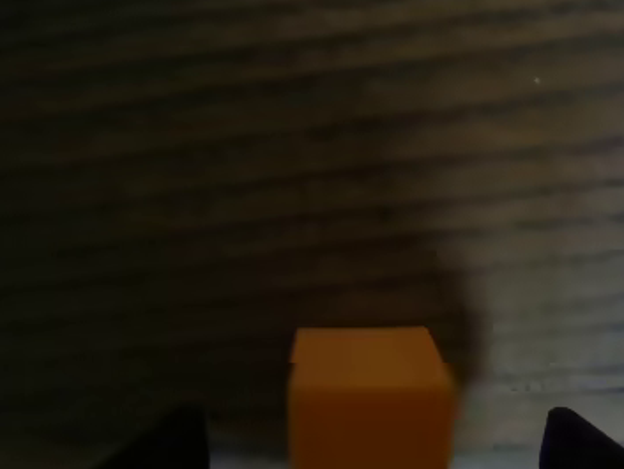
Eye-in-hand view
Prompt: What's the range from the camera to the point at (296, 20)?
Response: 0.103 meters.

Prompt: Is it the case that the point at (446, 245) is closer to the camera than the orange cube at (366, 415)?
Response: Nope.

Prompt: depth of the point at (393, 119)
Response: 0.106 meters.

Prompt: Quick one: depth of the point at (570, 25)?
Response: 0.102 meters.

